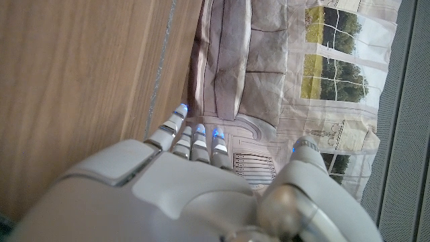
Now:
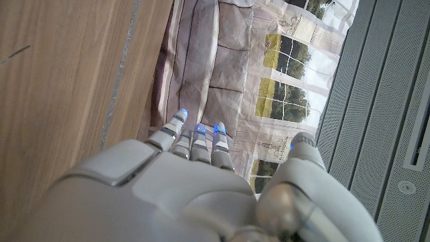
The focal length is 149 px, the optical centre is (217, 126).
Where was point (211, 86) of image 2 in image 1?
[248, 71]
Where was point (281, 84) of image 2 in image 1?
[329, 60]
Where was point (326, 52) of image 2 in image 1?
[380, 20]
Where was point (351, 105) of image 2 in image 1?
[407, 90]
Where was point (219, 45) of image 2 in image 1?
[253, 29]
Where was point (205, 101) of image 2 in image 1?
[243, 88]
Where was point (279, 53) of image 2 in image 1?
[324, 26]
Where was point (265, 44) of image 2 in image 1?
[305, 19]
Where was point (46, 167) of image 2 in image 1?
[101, 117]
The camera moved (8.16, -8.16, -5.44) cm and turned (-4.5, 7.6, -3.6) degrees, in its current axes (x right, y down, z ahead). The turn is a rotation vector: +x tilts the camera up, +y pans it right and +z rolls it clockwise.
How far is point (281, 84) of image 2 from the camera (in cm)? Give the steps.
Same point in image 1: (329, 60)
Lens distortion: small, but non-square pixels can throw off triangulation
Depth by eye ≈ 64.5 cm
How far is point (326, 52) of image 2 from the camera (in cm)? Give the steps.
Same point in image 1: (380, 20)
Lens distortion: small, but non-square pixels can throw off triangulation
Depth by eye ≈ 73.1 cm
